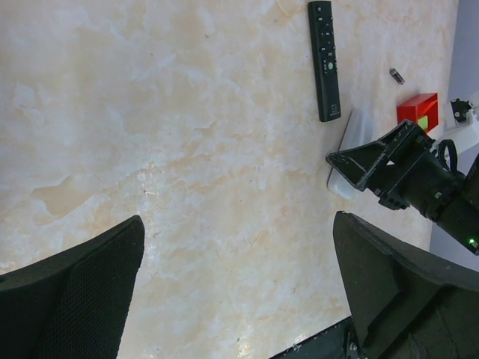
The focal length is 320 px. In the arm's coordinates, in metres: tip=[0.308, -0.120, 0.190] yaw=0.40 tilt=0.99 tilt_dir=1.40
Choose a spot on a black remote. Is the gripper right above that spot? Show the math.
Black remote: pixel (320, 14)
Where the gripper would land: (117, 187)
Error right in the picture ≈ 0.251 m
Error up in the picture ≈ 0.206 m
Picture right, in the arm's axes = (cos(yaw), sin(yaw)) = (cos(0.40), sin(0.40)) = (0.921, 0.389)
Picture up, in the arm's axes = (-sin(yaw), cos(yaw)) = (-0.389, 0.921)
Move = error right * picture right + error up * picture up = 0.251 * (0.921, 0.389) + 0.206 * (-0.389, 0.921) = (0.151, 0.287) m
Goal = tip + move = (0.308, -0.120) + (0.151, 0.287) = (0.459, 0.167) m
Distance to move = sqrt(0.151^2 + 0.287^2) = 0.324 m
Lined up (within 0.02 m)? 0.324 >= 0.02, so no
